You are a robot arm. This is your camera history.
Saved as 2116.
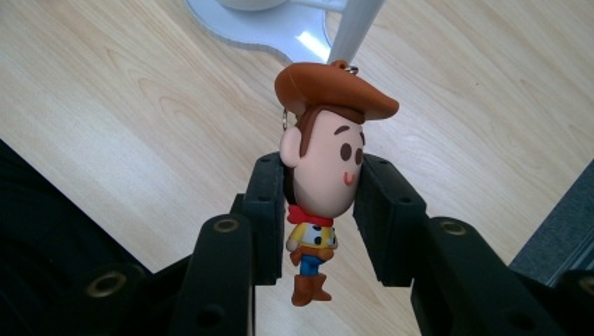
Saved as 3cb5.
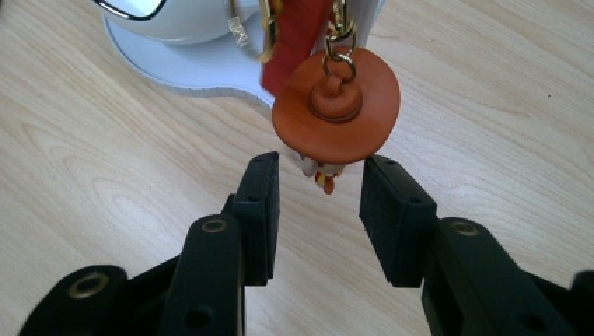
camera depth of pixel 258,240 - 3 in
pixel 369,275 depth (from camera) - 8 in
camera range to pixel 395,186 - 3 in
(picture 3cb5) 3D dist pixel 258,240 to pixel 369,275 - 6 in
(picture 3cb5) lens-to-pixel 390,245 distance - 3 in
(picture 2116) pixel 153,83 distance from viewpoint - 13 in
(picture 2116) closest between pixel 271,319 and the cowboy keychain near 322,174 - the cowboy keychain near 322,174
